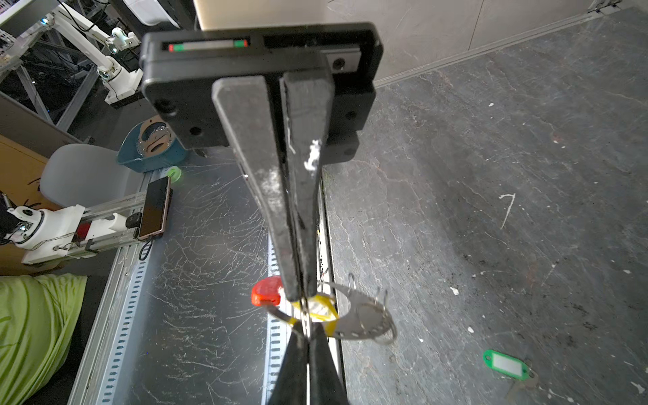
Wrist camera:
The difference in camera distance, the spot at pixel <39, 231> minus the green key tag at <506, 365>, is 32 cm.
The spot at pixel <233, 44> is at a depth of 9 cm.
The z-distance from the camera to the spot at pixel <284, 82> is 8 cm.
From the lens, the spot at pixel <560, 275> is about 33 cm away.
The distance from the camera to the spot at pixel <106, 51> is 95 cm.
The real-world distance between the green key tag at <506, 365> and the spot at pixel <284, 82> is approximately 43 cm.
